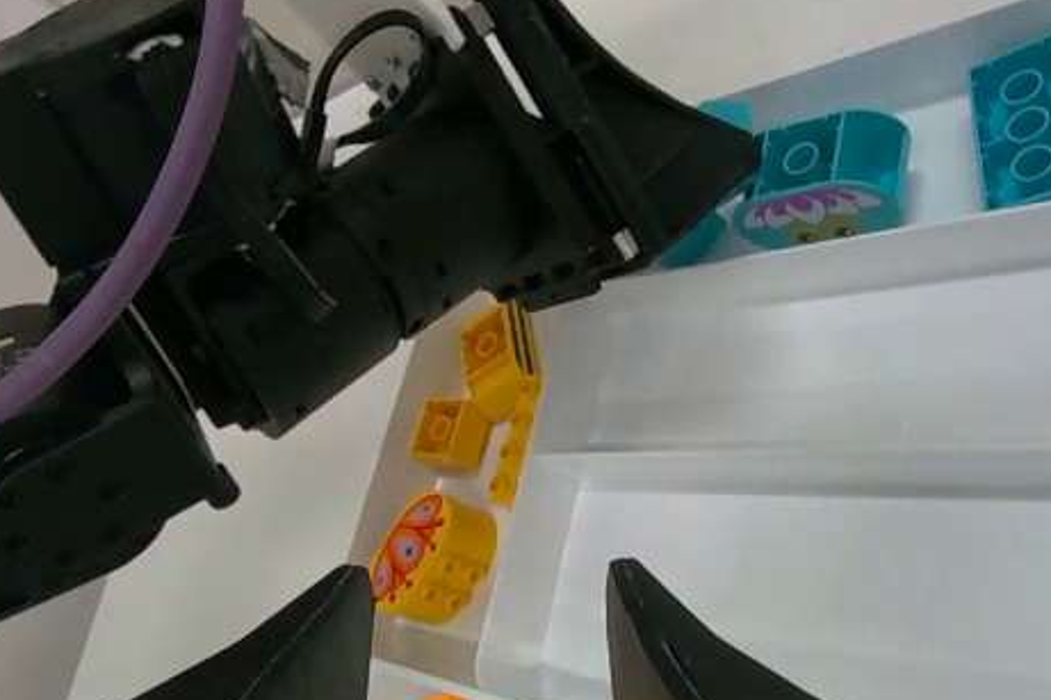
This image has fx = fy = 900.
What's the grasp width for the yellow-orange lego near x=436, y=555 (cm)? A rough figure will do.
Roughly 5 centimetres.
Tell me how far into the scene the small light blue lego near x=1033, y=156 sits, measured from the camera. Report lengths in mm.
Maybe 291 millimetres.
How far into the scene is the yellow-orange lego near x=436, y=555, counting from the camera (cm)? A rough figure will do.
Depth: 41 centimetres.
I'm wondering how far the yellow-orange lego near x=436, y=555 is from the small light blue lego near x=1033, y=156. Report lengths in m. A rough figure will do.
It comes to 0.27 metres.
